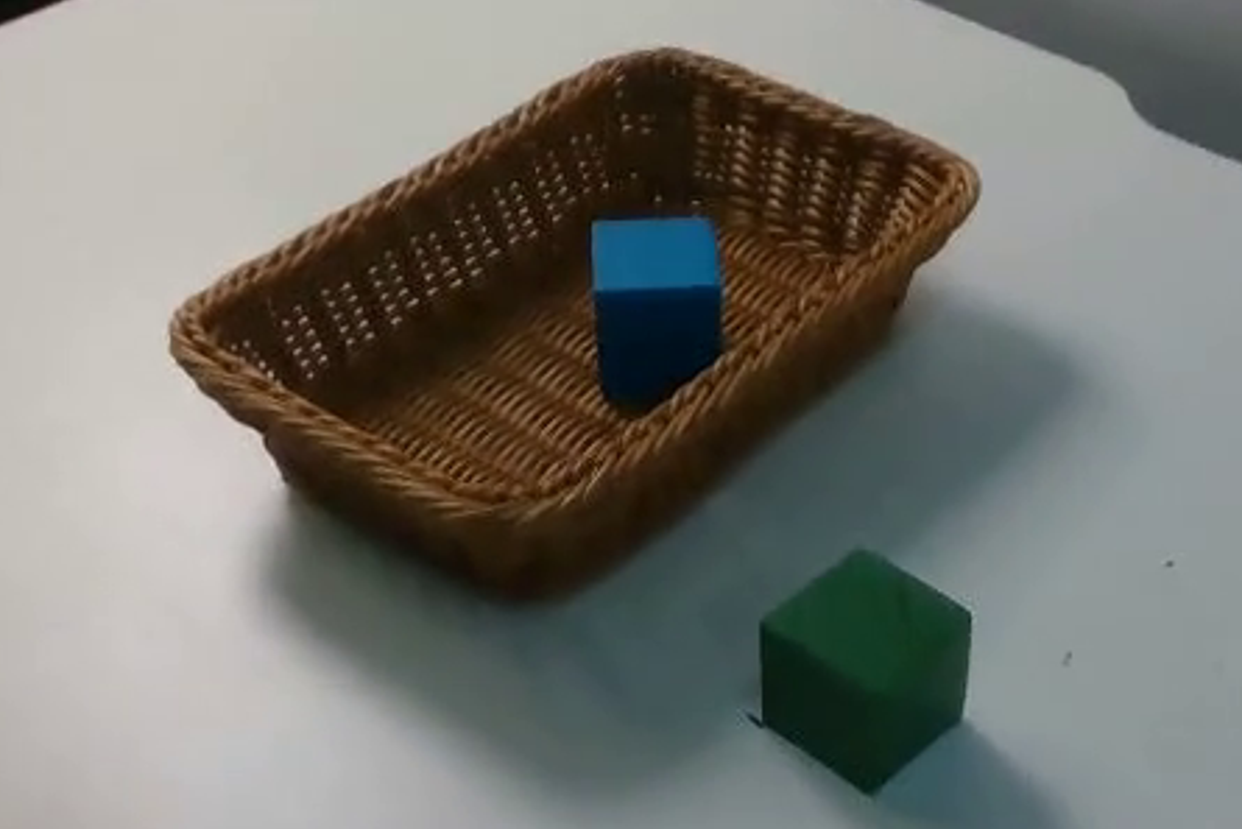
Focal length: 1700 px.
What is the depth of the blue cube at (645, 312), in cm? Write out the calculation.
True span ≈ 4.8 cm
Edges: (595, 312), (721, 312)
Apparent span = 721 - 595 = 126 px
Distance from the camera = focal length × true span / apparent span = 1700 × 4.8 / 126 = 64.8 cm
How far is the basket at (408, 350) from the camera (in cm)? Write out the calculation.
True span ≈ 29.2 cm
Edges: (303, 489), (899, 132)
Apparent span = √((899 - 303)² + (489 - 132)²) = 695 px
Distance from the camera = focal length × true span / apparent span = 1700 × 29.2 / 695 = 71.4 cm
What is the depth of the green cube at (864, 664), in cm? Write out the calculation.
True span ≈ 6.7 cm
Edges: (807, 749), (921, 581)
Apparent span = √((921 - 807)² + (749 - 581)²) = 203 px
Distance from the camera = focal length × true span / apparent span = 1700 × 6.7 / 203 = 56.1 cm
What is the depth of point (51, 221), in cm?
80.6
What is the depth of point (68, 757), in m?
0.576
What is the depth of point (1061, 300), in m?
0.753
